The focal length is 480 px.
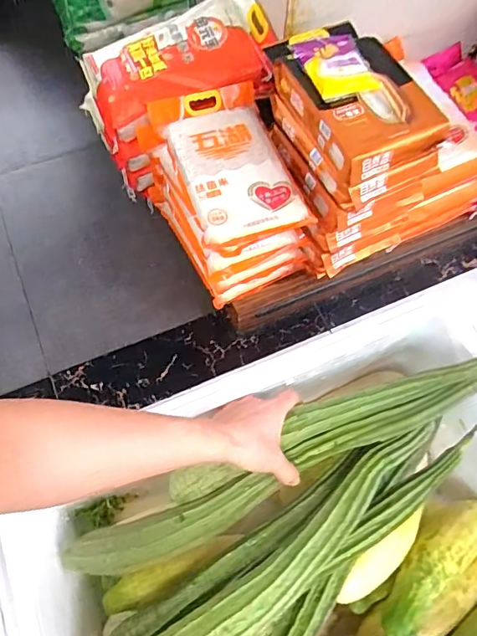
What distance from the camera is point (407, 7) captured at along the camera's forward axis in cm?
133.2

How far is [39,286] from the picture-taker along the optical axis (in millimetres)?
1628

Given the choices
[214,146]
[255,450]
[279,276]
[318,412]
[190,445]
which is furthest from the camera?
[279,276]

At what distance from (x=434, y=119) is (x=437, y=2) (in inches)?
23.03

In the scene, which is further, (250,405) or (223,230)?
(223,230)

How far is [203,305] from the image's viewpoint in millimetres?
1446

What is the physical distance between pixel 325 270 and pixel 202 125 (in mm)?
492

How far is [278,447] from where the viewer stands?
1.649 ft

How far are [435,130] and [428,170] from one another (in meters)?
0.12

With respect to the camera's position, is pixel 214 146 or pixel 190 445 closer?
pixel 190 445

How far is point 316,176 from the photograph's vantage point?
1.16m

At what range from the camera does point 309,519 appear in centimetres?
52.9

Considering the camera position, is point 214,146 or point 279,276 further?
point 279,276

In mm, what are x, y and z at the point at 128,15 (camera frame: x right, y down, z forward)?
(-376, -1035, 1644)

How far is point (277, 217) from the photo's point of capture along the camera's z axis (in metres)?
1.10

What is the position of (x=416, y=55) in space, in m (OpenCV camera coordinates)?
(0.567, -0.837, 1.532)

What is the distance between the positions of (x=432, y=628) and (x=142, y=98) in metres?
1.26

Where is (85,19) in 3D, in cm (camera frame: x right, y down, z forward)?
(-51.5, -100.6, 162.1)

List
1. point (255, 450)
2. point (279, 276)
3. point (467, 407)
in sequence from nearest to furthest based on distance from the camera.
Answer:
point (255, 450), point (467, 407), point (279, 276)

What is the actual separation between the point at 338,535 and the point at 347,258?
2.948 ft

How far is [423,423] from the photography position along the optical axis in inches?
20.98

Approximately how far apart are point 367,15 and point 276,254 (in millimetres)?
721

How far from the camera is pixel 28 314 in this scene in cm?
161.6
